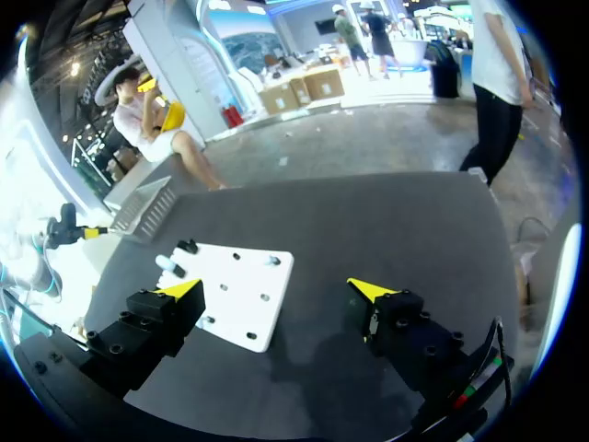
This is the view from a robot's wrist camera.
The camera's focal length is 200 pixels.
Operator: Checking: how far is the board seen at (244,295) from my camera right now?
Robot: 28.0 cm, roughly.
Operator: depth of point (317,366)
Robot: I'd estimate 18.0 cm.
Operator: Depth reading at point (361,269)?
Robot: Point (361,269) sits about 24.6 cm away.
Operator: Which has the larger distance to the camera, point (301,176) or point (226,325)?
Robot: That's point (301,176).
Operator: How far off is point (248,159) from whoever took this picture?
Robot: 226.8 cm or so.
